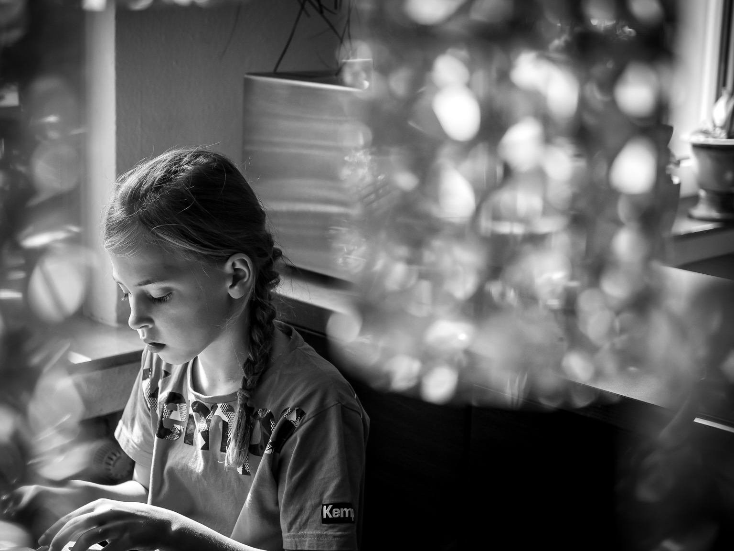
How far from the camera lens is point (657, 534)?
92 cm

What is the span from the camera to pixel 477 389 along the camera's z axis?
40.6 inches

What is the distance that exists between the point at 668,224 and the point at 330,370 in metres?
0.43

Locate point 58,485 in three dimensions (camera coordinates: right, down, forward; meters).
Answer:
(-0.36, 0.24, 1.12)

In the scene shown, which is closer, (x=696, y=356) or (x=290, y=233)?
(x=696, y=356)

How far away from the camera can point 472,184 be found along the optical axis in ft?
3.56

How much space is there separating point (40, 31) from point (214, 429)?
60 cm

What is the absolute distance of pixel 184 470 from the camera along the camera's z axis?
94cm

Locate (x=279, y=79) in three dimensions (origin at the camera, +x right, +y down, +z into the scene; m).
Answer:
(-0.12, -0.27, 1.31)

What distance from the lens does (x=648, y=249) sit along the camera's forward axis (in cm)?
104

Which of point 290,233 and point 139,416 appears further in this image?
point 290,233

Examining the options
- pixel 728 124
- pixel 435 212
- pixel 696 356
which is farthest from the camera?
pixel 728 124

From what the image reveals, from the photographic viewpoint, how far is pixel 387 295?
1174mm

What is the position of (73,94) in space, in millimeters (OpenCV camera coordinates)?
(-383, -237, 1257)

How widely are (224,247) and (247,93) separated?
534mm

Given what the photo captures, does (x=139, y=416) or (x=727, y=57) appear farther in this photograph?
(x=727, y=57)

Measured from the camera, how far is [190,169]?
2.87 feet

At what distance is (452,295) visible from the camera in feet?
3.71

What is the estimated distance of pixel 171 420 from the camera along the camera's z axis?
3.12 feet

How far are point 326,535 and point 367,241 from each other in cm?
45

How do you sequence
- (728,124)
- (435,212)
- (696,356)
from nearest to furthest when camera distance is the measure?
(696,356), (435,212), (728,124)

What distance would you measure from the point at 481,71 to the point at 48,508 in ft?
2.05

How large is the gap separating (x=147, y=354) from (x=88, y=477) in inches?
14.0
